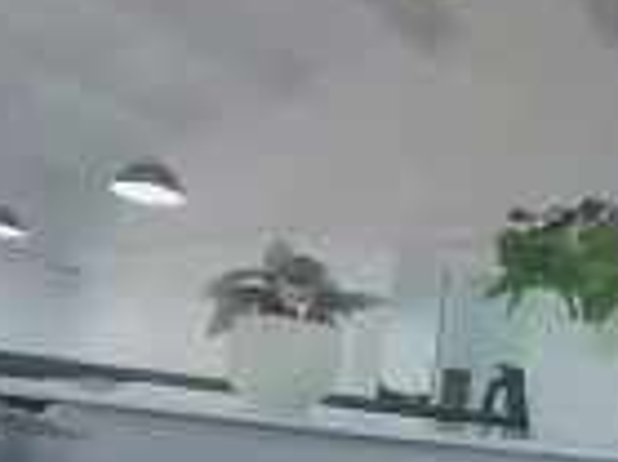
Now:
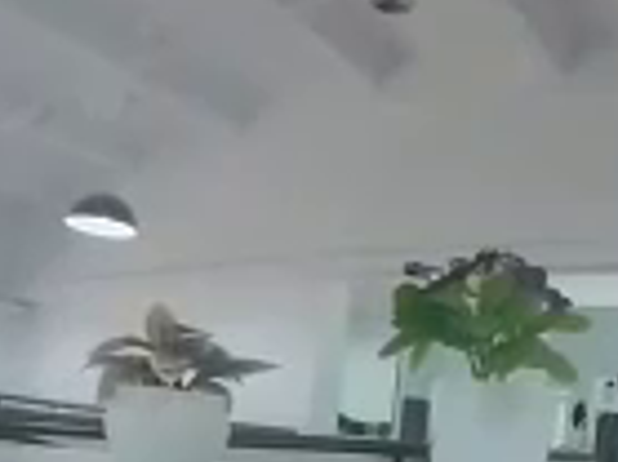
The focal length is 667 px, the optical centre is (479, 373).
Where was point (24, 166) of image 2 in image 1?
[70, 133]
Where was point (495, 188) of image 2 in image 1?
[545, 155]
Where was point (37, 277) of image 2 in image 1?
[83, 243]
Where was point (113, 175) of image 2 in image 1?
[159, 142]
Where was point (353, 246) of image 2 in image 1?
[403, 212]
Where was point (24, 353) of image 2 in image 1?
[68, 317]
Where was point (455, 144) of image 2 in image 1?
[502, 115]
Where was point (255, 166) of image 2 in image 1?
[301, 135]
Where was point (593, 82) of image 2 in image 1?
out of view
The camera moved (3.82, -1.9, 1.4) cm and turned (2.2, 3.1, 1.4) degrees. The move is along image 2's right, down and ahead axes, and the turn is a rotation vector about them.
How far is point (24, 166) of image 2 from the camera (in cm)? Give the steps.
Match in image 1: (70, 133)
Lens distortion: too large to triangulate
Depth by eye ≈ 488.5 cm
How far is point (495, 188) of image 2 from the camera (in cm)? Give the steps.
Match in image 1: (545, 155)
Lens distortion: small
Corrected for the turn = (545, 155) rotated by (-2.2, -3.1, -1.4) degrees = (503, 183)
Disparity in x = 503 − 495 = 8 px, too small to triangulate
Depth by eye ≈ 428.3 cm
